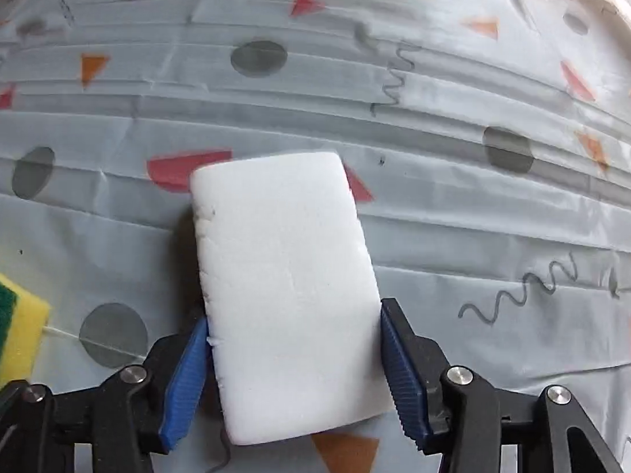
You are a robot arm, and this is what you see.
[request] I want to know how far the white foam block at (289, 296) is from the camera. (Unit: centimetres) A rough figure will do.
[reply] roughly 11 centimetres
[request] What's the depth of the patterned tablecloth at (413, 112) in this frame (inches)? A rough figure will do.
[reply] roughly 6 inches
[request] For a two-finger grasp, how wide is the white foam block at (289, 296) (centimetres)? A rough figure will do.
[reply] roughly 6 centimetres
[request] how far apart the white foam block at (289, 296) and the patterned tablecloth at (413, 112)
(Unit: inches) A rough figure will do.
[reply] roughly 4 inches
